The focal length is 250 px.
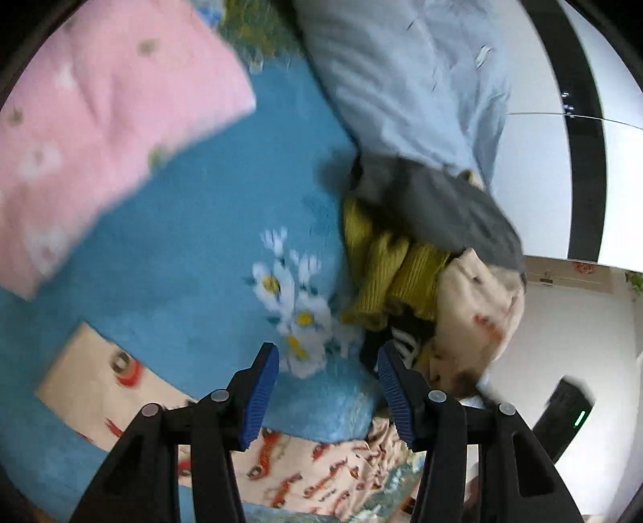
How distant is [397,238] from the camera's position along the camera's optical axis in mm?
343

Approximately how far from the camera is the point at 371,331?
1.320 feet

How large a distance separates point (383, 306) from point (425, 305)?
0.061 metres

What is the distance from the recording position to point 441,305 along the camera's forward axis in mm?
301

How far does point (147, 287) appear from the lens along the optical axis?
7.49 inches

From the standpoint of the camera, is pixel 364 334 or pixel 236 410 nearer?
pixel 236 410

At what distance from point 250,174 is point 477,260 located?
328mm

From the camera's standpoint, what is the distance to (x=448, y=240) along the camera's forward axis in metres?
0.329

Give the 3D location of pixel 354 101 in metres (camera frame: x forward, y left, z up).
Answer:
(0.297, -0.046, 0.263)

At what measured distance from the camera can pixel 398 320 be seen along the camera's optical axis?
0.358m

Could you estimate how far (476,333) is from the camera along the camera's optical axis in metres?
0.262

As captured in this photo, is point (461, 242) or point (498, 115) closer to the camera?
point (461, 242)

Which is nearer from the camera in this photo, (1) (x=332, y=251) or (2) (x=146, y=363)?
(2) (x=146, y=363)

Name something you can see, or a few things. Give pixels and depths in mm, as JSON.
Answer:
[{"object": "blue floral blanket", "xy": [193, 225], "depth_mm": 215}]

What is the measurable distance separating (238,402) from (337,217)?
0.970ft

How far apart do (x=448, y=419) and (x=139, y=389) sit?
0.266 metres

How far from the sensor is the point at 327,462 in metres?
0.390

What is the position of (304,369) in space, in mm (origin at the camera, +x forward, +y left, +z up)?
(330, 25, -124)
